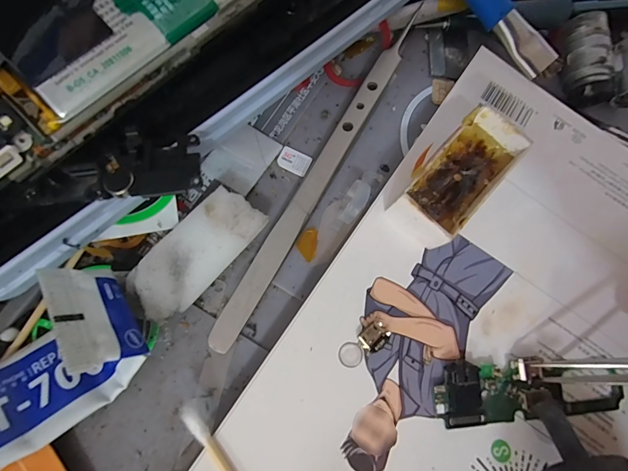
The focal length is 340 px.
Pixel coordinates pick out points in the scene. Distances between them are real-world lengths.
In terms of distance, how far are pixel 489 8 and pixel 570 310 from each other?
0.397 feet

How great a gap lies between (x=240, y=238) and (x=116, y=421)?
0.068 m

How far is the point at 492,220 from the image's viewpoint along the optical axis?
0.418ft

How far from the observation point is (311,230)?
12.7cm

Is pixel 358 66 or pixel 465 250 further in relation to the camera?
pixel 358 66

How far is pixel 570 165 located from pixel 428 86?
0.065 metres

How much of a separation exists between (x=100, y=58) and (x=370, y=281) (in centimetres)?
10.2

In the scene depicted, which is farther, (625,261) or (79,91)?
(625,261)

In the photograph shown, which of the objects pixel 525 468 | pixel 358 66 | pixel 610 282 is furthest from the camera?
pixel 358 66

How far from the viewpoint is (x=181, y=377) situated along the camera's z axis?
109 mm

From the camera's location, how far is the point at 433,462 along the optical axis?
105 millimetres

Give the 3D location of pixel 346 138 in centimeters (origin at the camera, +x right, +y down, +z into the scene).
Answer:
(1.2, -3.7, 12.9)

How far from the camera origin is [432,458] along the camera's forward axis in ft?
0.345

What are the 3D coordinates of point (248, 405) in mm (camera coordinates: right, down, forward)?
(-19, 51, 101)

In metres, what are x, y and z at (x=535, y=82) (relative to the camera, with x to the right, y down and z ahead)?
(0.093, -0.065, 0.146)

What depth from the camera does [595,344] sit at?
0.121 m

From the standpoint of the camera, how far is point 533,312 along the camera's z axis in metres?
0.121

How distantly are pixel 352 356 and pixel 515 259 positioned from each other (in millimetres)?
69

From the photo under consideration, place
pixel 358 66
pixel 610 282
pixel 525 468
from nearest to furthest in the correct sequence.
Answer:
pixel 525 468 < pixel 610 282 < pixel 358 66

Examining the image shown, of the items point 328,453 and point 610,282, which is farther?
point 610,282

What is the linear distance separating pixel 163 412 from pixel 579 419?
13.4 centimetres

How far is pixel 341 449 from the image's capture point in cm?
10.2

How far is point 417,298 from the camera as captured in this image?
11.6cm
